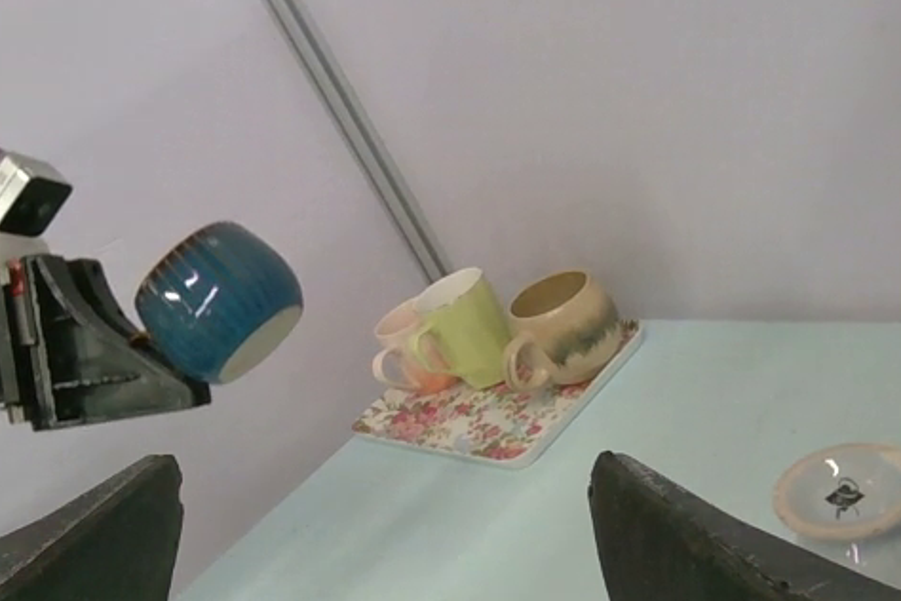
If the robot exchanged the positions of the dark blue mug and the handle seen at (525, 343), would the handle appear on the left or right of the dark blue mug? -> left
A curtain drawn across the picture starting from the left side would cover which first, the dark blue mug or the handle? -> the dark blue mug
If a photographer sorted just the dark blue mug and the handle into near and far layers, would the dark blue mug go in the background or the foreground? -> the foreground
Would the dark blue mug need a longer hook than the handle to pull it in to the camera? -> no
